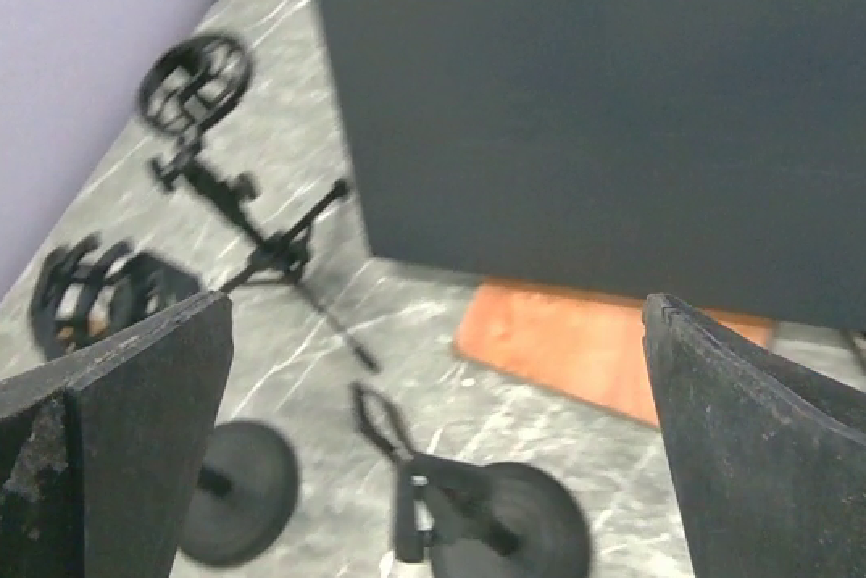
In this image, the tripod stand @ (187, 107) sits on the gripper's left.
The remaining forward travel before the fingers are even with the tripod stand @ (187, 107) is 32 cm.
